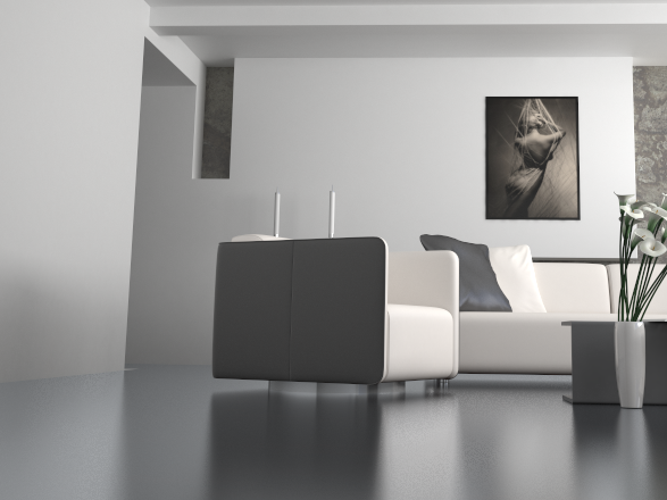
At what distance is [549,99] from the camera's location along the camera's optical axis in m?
7.91

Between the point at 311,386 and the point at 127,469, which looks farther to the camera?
the point at 311,386

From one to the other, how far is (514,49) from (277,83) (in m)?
1.95

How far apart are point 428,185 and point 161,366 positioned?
247cm

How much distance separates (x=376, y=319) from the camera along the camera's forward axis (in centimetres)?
419

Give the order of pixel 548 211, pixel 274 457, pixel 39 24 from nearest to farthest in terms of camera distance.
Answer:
pixel 274 457 < pixel 39 24 < pixel 548 211

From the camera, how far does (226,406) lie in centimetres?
355

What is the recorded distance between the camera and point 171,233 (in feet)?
26.9

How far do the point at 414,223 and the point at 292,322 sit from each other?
12.1 ft

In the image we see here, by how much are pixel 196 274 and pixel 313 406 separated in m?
4.69

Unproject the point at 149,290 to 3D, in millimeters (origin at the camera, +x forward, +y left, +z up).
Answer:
(8184, 1467, -313)

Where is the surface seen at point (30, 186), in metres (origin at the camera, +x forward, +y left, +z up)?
(5.18, 1.54, 0.33)

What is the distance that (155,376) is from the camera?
5.83 m

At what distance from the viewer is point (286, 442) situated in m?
2.38

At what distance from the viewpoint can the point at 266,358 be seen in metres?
4.47

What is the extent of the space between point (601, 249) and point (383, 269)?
4038 millimetres

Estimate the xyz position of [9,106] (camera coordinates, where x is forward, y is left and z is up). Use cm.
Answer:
(491, 156, 70)

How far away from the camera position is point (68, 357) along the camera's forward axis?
5.77 metres

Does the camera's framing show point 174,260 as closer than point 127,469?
No

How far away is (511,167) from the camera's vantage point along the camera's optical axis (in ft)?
25.9

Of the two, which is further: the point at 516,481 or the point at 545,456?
the point at 545,456

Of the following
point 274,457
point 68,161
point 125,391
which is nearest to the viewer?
point 274,457

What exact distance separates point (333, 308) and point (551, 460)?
2282 millimetres
